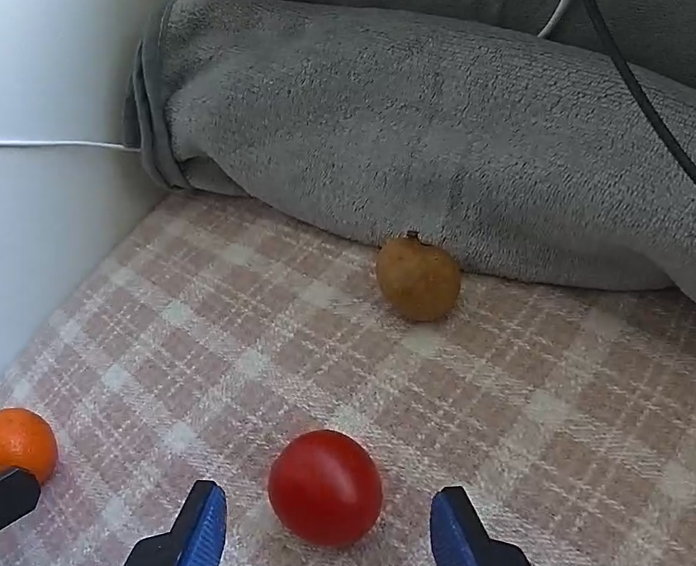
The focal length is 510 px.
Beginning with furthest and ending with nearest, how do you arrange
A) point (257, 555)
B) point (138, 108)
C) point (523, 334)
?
point (138, 108) → point (523, 334) → point (257, 555)

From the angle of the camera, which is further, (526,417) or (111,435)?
(111,435)

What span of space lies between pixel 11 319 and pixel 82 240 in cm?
6.0

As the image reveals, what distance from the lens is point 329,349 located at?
0.179 m

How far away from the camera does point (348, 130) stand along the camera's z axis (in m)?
0.196

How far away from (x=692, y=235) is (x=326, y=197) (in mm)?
137

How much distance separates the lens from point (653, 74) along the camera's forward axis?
13.2 centimetres

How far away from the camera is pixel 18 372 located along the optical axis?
221mm

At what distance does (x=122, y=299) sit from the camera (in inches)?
8.99

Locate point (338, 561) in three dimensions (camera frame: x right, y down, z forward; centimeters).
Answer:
(-0.2, 8.0, 13.1)

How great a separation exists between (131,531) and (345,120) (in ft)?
0.571

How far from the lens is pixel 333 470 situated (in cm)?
12.6

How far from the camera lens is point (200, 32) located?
0.217 meters

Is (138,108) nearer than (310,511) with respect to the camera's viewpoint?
No

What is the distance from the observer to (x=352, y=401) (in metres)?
0.163

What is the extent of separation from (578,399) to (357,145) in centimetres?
12.3

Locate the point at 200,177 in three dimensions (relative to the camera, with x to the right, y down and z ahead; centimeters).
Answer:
(-7.3, -5.5, 24.5)

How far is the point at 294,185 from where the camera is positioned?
21.1 cm

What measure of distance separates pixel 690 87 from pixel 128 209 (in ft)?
0.920

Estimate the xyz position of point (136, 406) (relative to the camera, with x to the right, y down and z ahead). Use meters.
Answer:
(-0.084, 0.047, 0.186)

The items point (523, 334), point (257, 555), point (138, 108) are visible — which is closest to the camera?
point (257, 555)

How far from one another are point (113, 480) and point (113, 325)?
0.258ft

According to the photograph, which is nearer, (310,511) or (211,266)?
(310,511)
